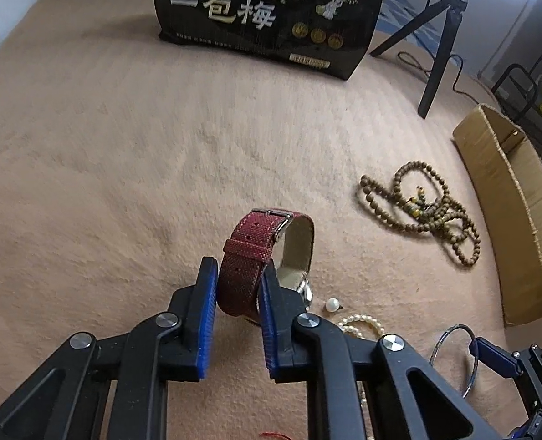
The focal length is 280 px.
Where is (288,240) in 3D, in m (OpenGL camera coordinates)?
(0.010, -0.011, -0.159)

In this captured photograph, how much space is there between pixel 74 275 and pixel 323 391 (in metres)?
0.155

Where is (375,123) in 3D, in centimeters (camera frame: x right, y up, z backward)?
(11.4, 10.0, -27.1)

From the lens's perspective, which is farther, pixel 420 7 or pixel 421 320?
pixel 420 7

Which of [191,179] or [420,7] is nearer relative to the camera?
[191,179]

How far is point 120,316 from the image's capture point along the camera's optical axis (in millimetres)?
138

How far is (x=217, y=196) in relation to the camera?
186 mm

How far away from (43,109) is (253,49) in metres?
0.223

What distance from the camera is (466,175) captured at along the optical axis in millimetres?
282

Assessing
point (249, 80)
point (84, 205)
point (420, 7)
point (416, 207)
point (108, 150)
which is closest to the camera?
point (84, 205)

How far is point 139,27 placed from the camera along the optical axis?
0.255m

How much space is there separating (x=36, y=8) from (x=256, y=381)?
0.559m

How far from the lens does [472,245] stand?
9.19 inches

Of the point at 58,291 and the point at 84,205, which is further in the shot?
the point at 84,205

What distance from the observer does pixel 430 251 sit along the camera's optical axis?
21.5 centimetres

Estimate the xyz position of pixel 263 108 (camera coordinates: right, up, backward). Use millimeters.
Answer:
(-6, 99, -236)

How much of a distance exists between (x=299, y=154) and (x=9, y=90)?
306 millimetres

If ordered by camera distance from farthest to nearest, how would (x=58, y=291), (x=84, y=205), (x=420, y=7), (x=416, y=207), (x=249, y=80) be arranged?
(x=420, y=7)
(x=249, y=80)
(x=416, y=207)
(x=84, y=205)
(x=58, y=291)

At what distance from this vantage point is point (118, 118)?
0.192m

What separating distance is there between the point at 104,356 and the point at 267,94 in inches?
9.75

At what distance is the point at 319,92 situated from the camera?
269mm

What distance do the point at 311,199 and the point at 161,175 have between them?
0.356 ft

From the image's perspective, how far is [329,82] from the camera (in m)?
0.284
